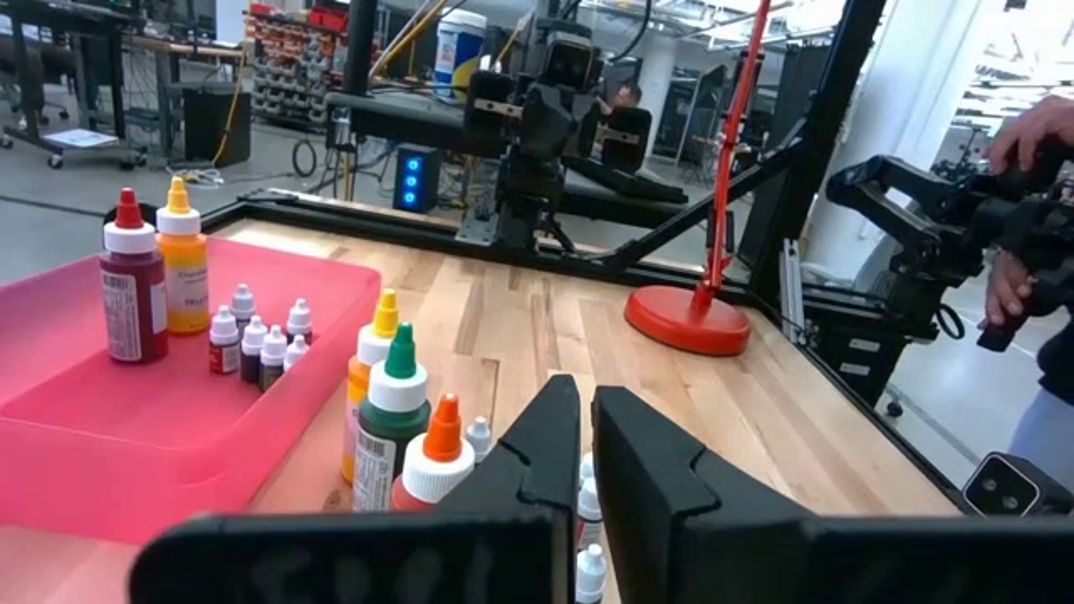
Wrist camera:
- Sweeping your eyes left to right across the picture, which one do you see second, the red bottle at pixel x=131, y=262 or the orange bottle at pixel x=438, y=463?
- the orange bottle
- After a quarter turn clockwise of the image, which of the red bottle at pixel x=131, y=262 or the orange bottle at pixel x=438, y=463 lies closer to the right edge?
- the red bottle
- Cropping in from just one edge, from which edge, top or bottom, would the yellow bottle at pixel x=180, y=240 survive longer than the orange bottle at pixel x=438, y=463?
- bottom
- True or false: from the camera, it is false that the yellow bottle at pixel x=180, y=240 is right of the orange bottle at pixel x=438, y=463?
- true
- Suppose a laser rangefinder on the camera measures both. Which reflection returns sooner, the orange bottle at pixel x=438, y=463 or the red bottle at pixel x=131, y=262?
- the orange bottle
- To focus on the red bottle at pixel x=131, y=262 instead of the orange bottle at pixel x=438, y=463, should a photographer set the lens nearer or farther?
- farther
